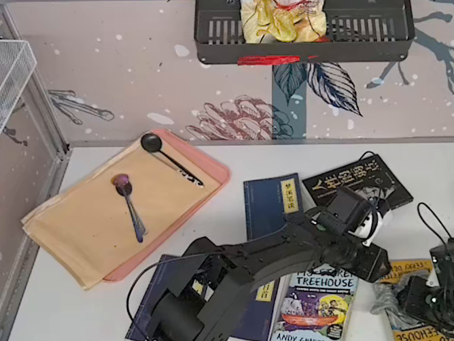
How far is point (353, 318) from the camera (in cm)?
92.2
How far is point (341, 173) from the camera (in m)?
1.144
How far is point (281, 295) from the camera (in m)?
0.955
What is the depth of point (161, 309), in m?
0.597
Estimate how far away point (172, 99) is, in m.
1.202
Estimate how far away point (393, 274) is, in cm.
97.0
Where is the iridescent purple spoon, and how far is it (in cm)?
(123, 184), 113.6 cm
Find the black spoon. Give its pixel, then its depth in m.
(151, 143), 1.214 m
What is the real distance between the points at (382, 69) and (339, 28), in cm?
15.0
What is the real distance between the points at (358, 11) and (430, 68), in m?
0.276
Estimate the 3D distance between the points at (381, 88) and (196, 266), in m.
0.766
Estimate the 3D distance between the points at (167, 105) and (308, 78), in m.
0.348
